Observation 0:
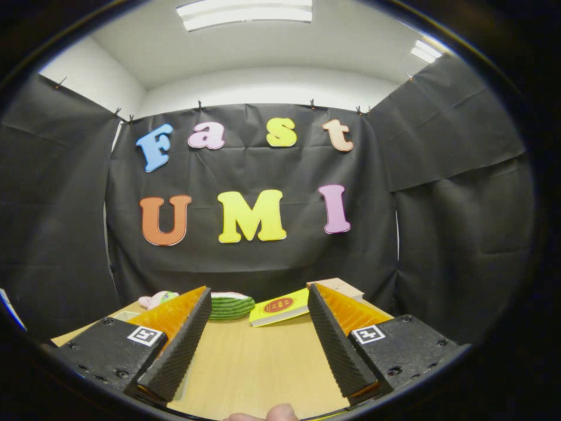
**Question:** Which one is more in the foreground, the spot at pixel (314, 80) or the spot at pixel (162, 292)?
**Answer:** spot at pixel (162, 292)

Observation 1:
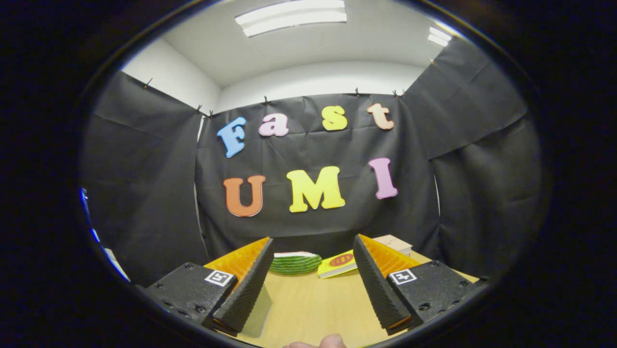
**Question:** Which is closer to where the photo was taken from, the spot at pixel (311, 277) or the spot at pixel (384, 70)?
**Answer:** spot at pixel (311, 277)

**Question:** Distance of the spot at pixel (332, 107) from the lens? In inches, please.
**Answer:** 43.3

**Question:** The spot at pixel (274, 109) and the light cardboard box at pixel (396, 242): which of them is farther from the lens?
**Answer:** spot at pixel (274, 109)

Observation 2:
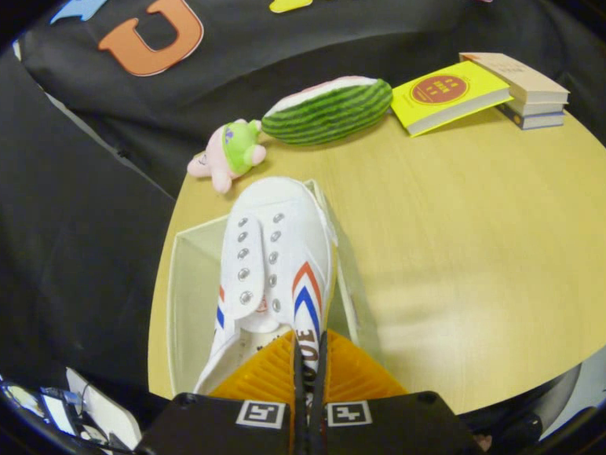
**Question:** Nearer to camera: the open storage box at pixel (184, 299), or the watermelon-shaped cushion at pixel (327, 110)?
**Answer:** open storage box

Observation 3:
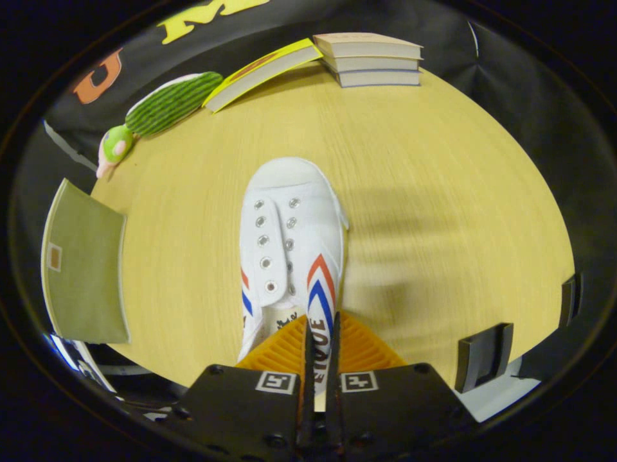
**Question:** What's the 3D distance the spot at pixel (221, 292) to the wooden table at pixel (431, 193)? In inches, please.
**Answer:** 9.6

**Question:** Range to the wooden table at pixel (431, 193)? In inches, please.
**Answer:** 7.2

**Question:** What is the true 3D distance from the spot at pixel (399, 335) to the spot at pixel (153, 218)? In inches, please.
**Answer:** 14.5

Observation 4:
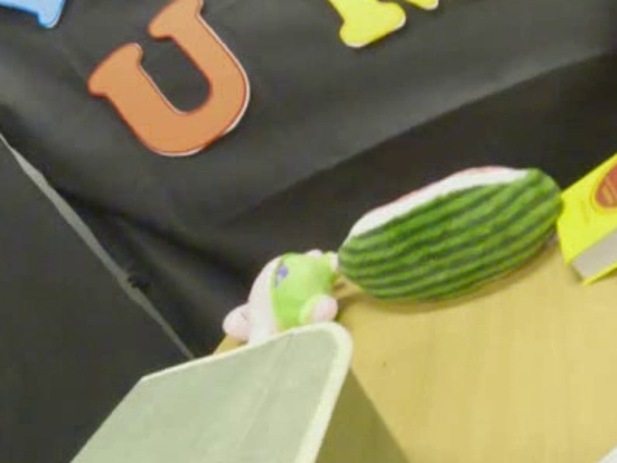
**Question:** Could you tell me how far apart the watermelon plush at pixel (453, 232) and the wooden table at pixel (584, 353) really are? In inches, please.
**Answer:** 8.9

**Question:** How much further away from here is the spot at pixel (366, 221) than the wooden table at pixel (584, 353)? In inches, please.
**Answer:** 9.8

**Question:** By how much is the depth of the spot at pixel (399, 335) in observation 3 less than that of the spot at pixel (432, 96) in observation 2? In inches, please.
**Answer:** 11.4

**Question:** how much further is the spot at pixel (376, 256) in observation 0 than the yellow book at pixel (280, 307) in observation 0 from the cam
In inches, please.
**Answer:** 13.1

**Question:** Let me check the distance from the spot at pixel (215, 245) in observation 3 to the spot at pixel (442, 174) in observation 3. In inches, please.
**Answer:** 10.6

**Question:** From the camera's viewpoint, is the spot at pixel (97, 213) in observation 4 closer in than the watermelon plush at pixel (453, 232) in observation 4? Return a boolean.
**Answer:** False

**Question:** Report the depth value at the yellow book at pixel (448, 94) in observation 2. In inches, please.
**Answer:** 15.7

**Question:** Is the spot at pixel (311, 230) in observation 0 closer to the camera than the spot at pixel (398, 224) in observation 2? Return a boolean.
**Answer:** False

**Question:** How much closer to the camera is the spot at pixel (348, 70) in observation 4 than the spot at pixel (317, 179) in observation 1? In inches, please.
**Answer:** 8.4

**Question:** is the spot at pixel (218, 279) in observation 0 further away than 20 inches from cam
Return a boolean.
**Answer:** True

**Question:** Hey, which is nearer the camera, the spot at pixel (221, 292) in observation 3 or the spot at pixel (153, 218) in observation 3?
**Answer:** spot at pixel (221, 292) in observation 3

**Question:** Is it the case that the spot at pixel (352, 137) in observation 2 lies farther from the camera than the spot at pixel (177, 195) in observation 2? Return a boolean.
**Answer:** False

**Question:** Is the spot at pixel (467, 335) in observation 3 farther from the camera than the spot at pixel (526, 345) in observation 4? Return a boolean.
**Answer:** False

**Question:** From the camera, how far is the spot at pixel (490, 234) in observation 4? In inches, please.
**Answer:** 22.0

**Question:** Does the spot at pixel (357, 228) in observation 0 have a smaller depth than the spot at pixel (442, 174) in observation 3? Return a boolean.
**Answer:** False

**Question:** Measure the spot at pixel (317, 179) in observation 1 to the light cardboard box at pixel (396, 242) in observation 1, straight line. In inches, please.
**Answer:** 25.6

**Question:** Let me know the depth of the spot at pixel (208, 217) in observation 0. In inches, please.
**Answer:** 36.5

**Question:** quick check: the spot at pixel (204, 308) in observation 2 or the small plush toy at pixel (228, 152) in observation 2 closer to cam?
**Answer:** spot at pixel (204, 308) in observation 2

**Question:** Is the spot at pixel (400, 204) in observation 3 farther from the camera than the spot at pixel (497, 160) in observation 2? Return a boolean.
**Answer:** False

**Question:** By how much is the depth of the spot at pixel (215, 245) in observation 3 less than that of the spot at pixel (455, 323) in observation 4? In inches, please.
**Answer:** 14.6

